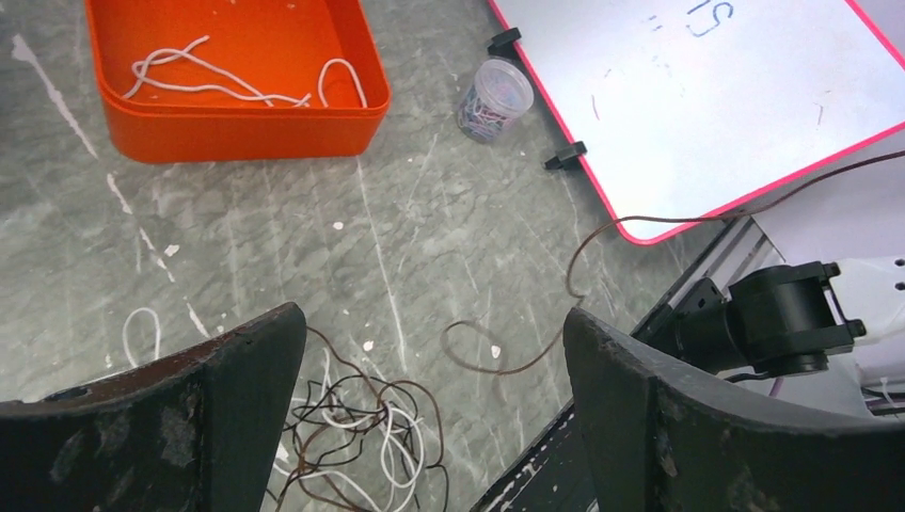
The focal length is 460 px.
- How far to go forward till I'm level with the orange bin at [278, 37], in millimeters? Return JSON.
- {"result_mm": 312}
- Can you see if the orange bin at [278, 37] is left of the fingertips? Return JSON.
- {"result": true}
